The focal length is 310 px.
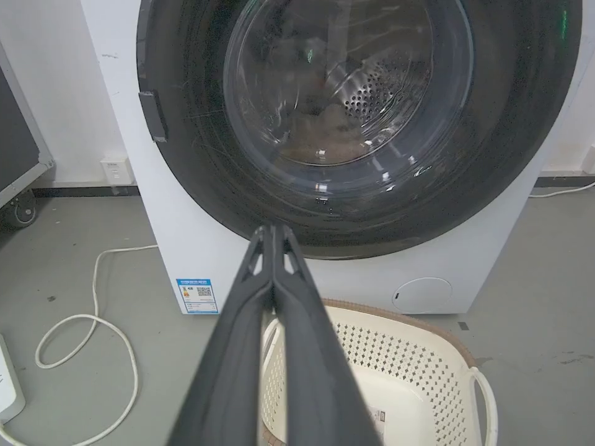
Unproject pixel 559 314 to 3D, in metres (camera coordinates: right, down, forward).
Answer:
(0.587, 0.207, 0.696)

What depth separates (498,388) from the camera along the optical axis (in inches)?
22.56

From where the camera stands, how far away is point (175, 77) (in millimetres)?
345

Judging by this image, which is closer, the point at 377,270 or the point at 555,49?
the point at 555,49

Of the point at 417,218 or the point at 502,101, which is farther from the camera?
the point at 417,218

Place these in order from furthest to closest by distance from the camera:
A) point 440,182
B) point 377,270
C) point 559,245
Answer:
point 559,245
point 377,270
point 440,182

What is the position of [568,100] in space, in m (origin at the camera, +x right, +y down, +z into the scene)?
(0.353, -0.161, 0.396)

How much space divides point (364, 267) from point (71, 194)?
1.175m

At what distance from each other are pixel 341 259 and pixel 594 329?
61.8cm

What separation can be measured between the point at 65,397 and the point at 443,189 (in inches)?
29.80

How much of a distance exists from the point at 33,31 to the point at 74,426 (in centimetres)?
104.0

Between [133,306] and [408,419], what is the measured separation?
630 millimetres

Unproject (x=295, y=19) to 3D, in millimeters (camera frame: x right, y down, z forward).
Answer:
(-2, -248, 359)

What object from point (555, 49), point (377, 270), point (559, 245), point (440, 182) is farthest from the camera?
point (559, 245)

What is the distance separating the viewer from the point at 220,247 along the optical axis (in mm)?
539

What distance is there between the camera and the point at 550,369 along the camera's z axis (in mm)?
598

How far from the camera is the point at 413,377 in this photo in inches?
21.78

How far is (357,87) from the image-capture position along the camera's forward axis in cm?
41.7

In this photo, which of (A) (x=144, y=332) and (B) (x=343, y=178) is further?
(A) (x=144, y=332)

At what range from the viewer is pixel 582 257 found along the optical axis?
33.02 inches

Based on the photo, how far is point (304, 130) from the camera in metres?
0.455

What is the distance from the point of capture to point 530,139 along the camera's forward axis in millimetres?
372

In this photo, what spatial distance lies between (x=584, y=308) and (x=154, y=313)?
0.995 m
